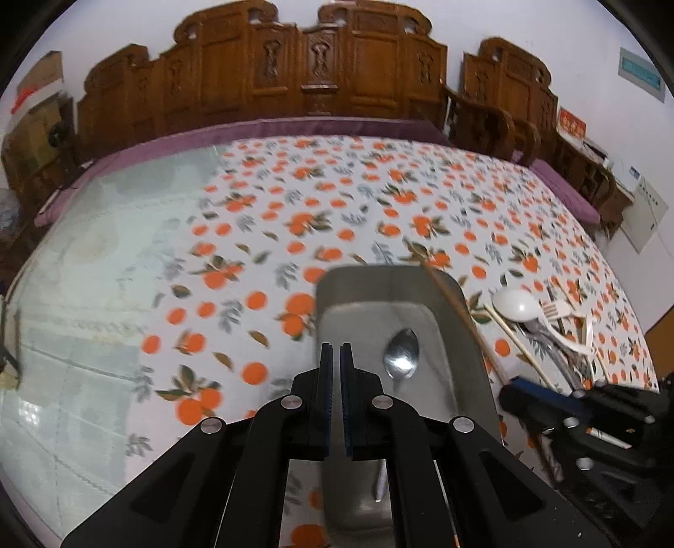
So how far away from us is point 313,229 in this picture, in cm? 31.5
What's the 3D distance point 552,325 to point 501,219, in cm? 20.6
checking depth order, point 552,325 or point 449,187 nearer the camera? point 552,325
Tell me the distance between the camera and point 329,204. In cm, please. 35.1
Is point 525,160 nearer the camera than point 389,431 is? No.
Tell me the distance between the camera and point 501,219. In cm, please. 36.8
